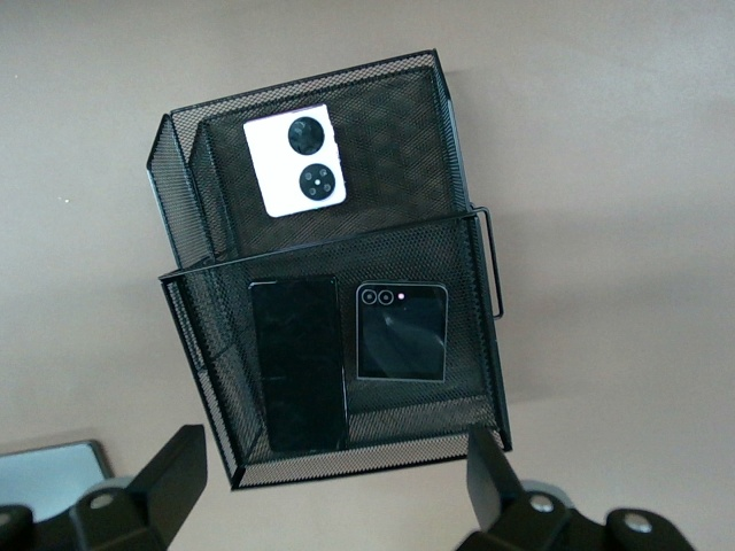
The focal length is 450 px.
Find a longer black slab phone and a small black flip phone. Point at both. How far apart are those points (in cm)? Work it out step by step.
Longer black slab phone: at (299, 364), depth ≈ 37.4 cm
Small black flip phone: at (399, 333), depth ≈ 35.4 cm
Gap across the image ≈ 8.7 cm
Depth gap = 37.4 − 35.4 = 2.0 cm
Total distance = √(gap across the image² + depth gap²) = √(8.7² + 2.0²) = 8.9 cm
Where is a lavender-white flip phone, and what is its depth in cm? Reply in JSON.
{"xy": [294, 160], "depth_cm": 45.1}
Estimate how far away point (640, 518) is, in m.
0.10
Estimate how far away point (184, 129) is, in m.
0.41
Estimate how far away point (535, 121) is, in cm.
44.4
